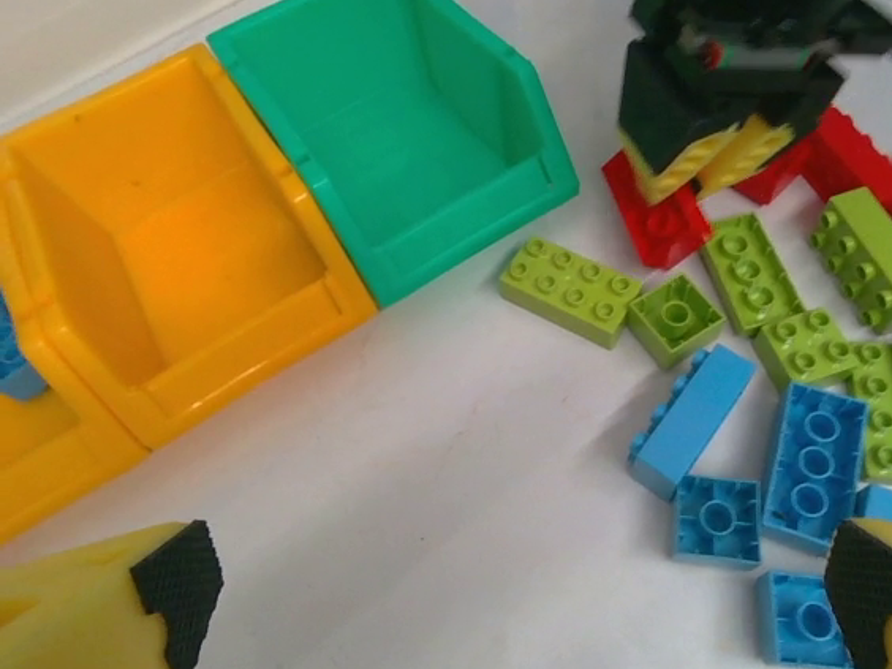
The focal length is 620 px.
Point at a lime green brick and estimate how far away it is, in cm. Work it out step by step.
Position in the image: (672, 318)
Edges: (644, 344), (705, 296)
Apparent span = sqrt((705 - 644)^2 + (344 - 296)^2) = 78 px
True span ≈ 3.6 cm
Distance = focal length * true span / apparent span = 620 * 3.6 / 78 = 28.6 cm
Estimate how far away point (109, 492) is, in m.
0.298
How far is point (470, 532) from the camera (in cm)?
27.1
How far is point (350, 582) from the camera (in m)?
0.266
